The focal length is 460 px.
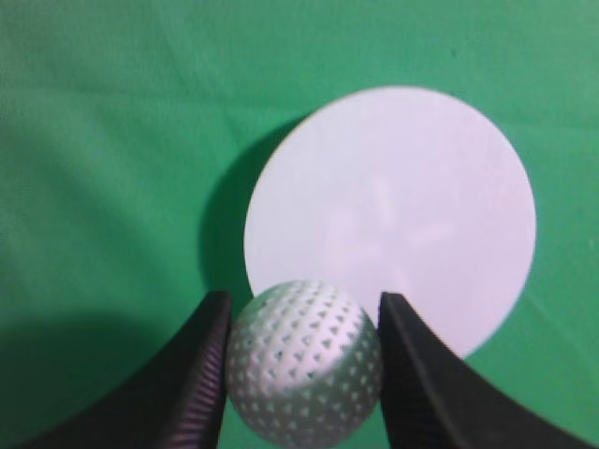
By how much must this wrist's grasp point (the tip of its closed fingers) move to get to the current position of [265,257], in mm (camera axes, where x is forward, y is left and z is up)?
(69, 16, 11)

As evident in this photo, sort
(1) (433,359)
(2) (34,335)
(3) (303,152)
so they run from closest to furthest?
(1) (433,359) < (3) (303,152) < (2) (34,335)

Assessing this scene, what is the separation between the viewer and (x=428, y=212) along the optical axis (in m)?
0.19

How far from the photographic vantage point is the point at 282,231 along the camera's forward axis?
0.618 feet

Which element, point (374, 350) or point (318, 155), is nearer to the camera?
point (374, 350)

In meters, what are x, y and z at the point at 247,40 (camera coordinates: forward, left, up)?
(0.191, 0.022, 0.069)

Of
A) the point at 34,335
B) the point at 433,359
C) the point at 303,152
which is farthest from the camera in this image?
the point at 34,335

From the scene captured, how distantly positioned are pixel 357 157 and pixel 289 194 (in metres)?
0.03

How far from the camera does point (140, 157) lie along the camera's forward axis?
200 millimetres

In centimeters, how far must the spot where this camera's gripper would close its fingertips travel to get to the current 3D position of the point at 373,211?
8.1

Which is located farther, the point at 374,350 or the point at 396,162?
the point at 396,162

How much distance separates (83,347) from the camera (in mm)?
212

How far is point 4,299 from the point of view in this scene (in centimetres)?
21.0

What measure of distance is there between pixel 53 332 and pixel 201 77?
133 mm

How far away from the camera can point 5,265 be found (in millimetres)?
208

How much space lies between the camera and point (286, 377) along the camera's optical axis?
3.72 inches

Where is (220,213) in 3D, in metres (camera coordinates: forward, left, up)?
(0.201, 0.035, -0.002)

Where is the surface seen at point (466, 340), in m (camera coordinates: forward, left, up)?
(0.199, -0.071, -0.057)

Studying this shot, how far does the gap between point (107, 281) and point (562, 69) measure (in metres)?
0.21

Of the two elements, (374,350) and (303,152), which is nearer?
(374,350)

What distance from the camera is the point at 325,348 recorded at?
0.319 ft

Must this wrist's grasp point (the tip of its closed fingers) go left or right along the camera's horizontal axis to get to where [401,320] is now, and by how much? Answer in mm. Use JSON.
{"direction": "right", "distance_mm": 20}

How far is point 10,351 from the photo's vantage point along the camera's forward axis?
21.3 centimetres

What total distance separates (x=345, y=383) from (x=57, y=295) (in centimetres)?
16.4

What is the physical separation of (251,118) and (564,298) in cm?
15.3

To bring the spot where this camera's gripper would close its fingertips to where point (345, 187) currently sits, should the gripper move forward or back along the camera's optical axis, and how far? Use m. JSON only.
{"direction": "forward", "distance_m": 0.067}

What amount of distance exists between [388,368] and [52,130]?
174 millimetres
